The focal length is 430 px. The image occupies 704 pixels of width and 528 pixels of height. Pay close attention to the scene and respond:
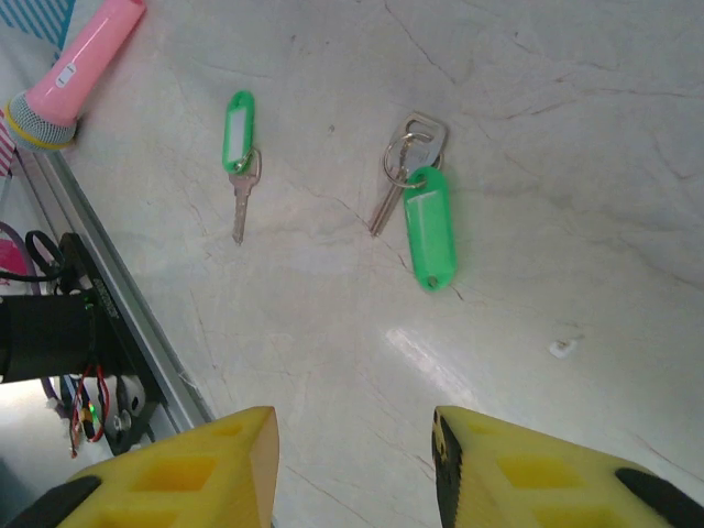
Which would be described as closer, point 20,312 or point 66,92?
point 20,312

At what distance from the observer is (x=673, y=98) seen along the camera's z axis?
4.94 inches

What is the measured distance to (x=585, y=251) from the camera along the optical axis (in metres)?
0.14

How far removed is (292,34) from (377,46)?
2.34 inches

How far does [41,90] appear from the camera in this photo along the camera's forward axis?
1.161 ft

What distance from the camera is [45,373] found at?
0.30 meters

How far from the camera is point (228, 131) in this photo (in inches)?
9.84

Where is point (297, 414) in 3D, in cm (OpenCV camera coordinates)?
(-2.4, 7.3, 21.2)

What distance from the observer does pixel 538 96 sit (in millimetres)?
149

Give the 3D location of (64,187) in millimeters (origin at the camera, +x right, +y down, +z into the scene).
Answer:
(-270, -75, 410)

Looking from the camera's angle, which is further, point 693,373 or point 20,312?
point 20,312

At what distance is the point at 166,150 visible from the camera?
0.30 metres

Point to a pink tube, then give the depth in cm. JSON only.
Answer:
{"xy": [83, 66], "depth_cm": 34.2}

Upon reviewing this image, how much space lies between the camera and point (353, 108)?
198mm

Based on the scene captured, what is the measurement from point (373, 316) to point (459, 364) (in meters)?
0.04

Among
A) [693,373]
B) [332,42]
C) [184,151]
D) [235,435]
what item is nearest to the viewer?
[235,435]

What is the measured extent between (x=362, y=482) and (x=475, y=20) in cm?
19.4

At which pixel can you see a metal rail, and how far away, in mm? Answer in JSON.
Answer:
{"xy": [121, 275], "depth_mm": 333}

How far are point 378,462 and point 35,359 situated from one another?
248mm
